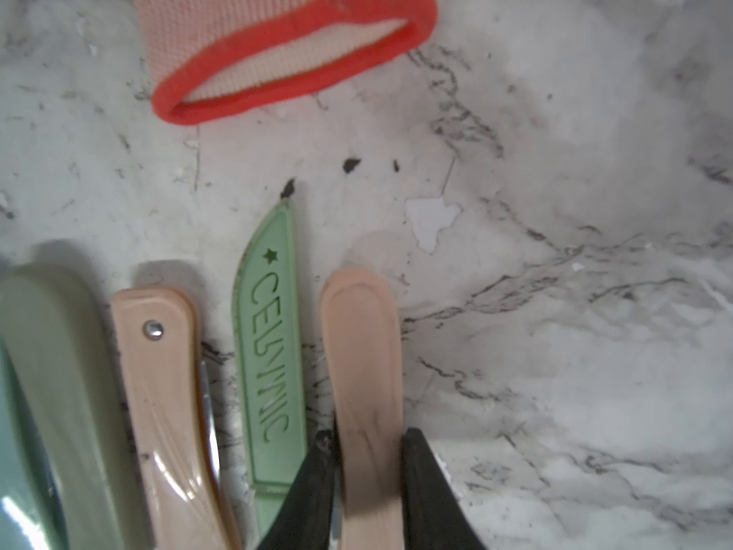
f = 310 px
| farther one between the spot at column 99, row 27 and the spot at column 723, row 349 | the spot at column 723, row 349 |
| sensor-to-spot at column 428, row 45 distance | 80 millimetres |
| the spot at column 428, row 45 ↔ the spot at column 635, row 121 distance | 62 millimetres |
